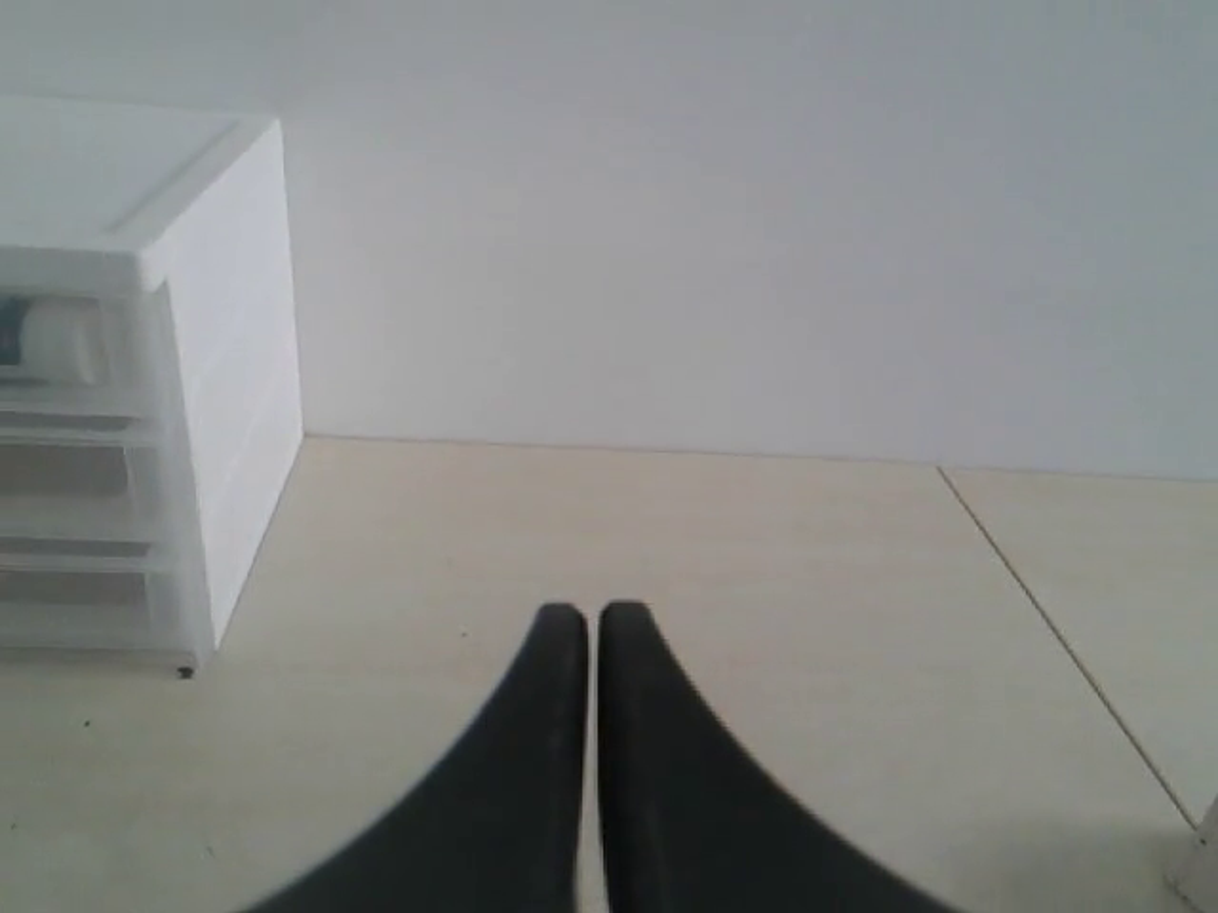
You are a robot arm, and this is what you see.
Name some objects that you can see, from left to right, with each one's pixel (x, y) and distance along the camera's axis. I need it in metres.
- white cylindrical roll: [61, 339], 0.420 m
- white object: [151, 432], 0.439 m

